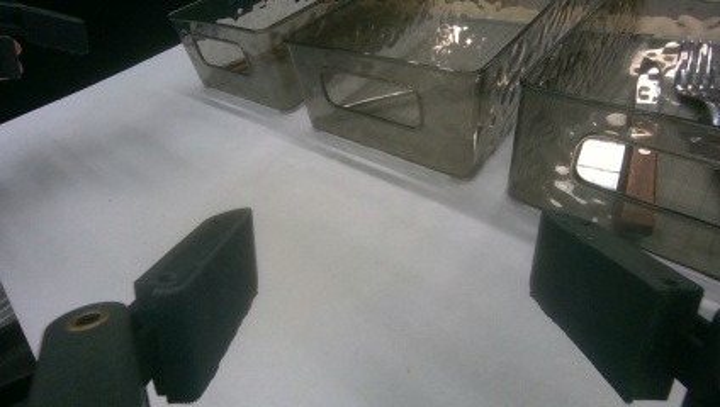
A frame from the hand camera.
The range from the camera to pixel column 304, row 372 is 17.4 centimeters.
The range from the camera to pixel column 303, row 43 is 25.5 centimeters.
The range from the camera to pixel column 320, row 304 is 19.8 centimeters.
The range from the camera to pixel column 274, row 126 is 33.2 centimeters.
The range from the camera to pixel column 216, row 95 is 39.2 centimeters.
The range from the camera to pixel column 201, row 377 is 6.9 centimeters.
